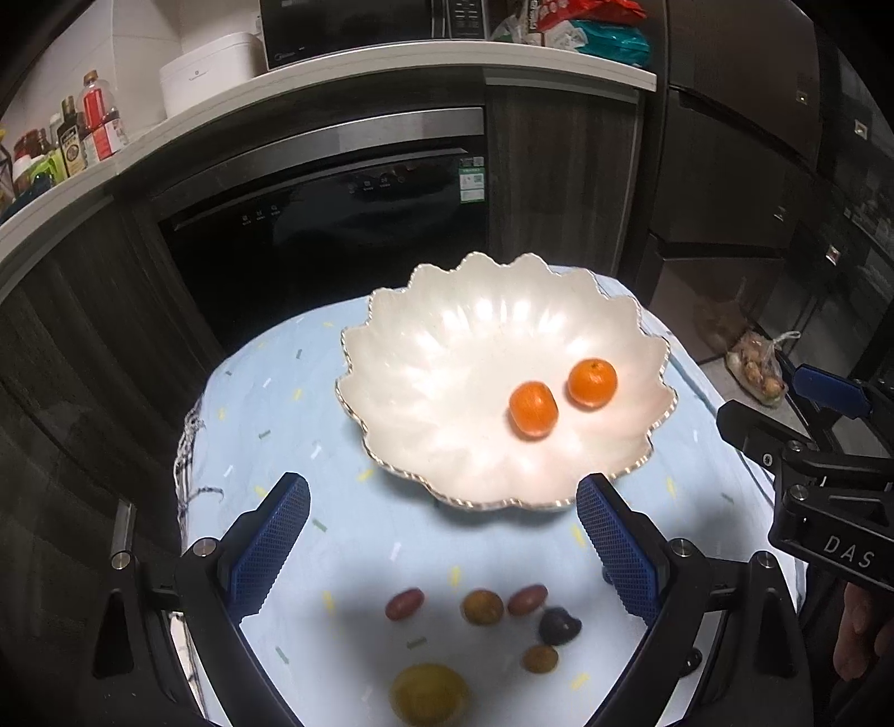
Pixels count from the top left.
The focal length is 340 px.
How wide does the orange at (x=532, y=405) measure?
0.038 meters
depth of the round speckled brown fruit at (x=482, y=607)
0.183 meters
